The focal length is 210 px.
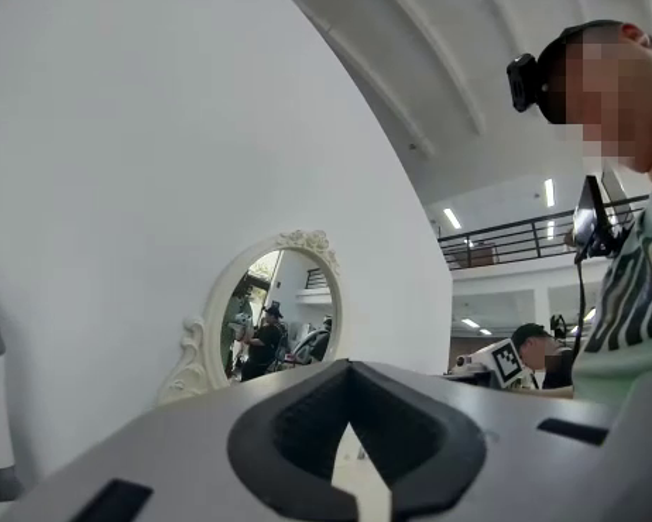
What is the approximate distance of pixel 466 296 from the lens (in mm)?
3562

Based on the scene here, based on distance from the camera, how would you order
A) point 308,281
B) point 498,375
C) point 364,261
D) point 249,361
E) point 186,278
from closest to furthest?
point 498,375 < point 186,278 < point 249,361 < point 308,281 < point 364,261

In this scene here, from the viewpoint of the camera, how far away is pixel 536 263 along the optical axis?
259.0 centimetres

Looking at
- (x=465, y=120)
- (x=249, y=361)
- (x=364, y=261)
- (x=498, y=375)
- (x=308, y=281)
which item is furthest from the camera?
(x=465, y=120)

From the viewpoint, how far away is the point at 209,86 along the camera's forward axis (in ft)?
2.097

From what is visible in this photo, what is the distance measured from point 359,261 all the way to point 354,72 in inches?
201.40

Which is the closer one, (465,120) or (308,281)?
(308,281)

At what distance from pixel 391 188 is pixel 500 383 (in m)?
1.377

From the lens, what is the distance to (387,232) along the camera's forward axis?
49.39 inches

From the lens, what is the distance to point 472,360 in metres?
0.302

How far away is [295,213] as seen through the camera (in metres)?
0.821

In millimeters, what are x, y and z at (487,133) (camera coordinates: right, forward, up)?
(3799, 3787, 3082)

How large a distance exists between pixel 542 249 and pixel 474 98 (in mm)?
3679

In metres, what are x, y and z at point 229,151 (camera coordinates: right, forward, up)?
(-0.346, 0.676, 0.382)

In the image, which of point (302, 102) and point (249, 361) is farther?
point (302, 102)

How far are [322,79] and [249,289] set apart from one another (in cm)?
131.5

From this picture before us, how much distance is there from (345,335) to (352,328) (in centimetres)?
5.3

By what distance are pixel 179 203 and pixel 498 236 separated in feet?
16.047

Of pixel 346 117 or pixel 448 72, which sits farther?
pixel 448 72

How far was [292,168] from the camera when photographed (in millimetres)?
845

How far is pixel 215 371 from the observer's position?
0.554 meters

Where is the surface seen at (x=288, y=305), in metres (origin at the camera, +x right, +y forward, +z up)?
(-0.142, 0.792, -0.167)

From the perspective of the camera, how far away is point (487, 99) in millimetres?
3297
